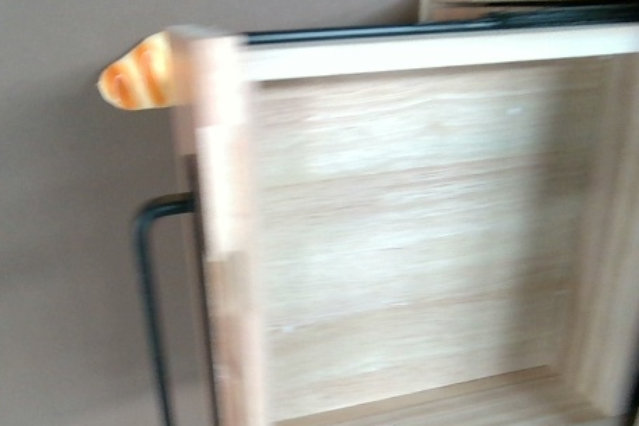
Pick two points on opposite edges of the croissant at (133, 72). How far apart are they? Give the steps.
Real size ≈ 5.0 cm
Opposite edges: (133, 48), (135, 108)
Apparent size = √((135 − 133)² + (108 − 48)²) = 60 px
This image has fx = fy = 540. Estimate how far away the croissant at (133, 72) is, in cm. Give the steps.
Depth = focal length × real size ÷ apparent size = 540 × 5.0 ÷ 60 = 45.0 cm
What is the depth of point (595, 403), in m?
0.413
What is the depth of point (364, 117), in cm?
33.5
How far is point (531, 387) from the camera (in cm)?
43.8
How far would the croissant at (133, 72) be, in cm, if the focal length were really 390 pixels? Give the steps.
Depth = focal length × real size ÷ apparent size = 390 × 5.0 ÷ 60 = 32.5 cm
